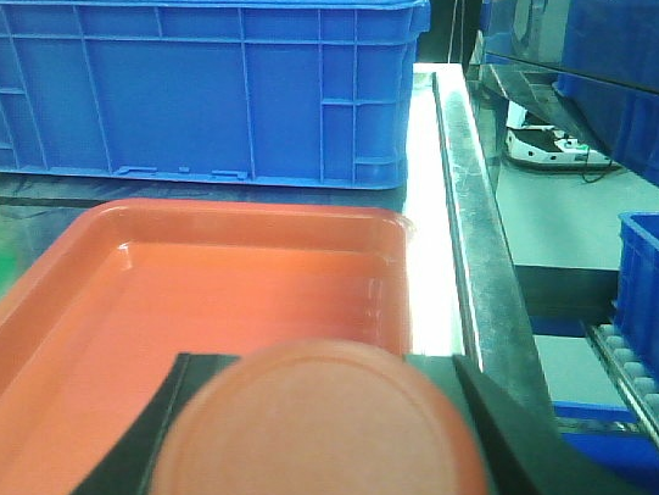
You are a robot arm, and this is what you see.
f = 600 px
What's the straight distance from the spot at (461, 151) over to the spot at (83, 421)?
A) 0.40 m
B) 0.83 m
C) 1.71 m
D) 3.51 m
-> A
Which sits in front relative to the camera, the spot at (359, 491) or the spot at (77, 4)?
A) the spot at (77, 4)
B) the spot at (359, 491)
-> B
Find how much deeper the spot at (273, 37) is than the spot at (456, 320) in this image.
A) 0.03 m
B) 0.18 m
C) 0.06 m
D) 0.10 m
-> D
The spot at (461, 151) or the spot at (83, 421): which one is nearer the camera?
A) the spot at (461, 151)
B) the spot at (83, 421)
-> B
